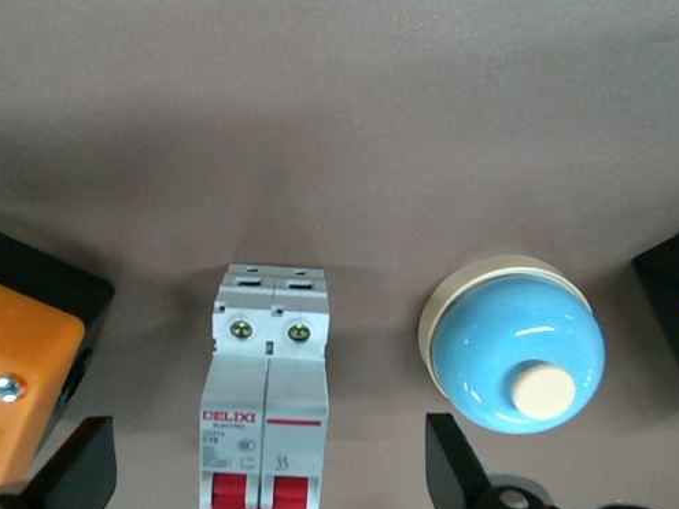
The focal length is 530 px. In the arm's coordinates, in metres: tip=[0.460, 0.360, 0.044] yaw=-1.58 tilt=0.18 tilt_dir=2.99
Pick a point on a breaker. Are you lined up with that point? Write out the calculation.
Breaker: pixel (264, 399)
Spot straight below the gripper: (270, 424)
Gap right in the image ≈ 0.000 m
Gap up in the image ≈ 0.017 m
Image right, in the arm's axes = (cos(yaw), sin(yaw)) = (cos(-1.58), sin(-1.58)) = (-0.009, -1.000)
Image up, in the arm's axes = (-sin(yaw), cos(yaw)) = (1.000, -0.009)
Move = gap right × image right + gap up × image up = 0.000 × (-0.009, -1.000) + 0.017 × (1.000, -0.009) = (0.017, 0.000) m
Goal = tip + move = (0.460, 0.360) + (0.017, 0.000) = (0.477, 0.360) m
Distance to move = √(0.017² + 0.000²) = 0.017 m
Lined up (within 0.02 m)? 0.017 < 0.02, so yes
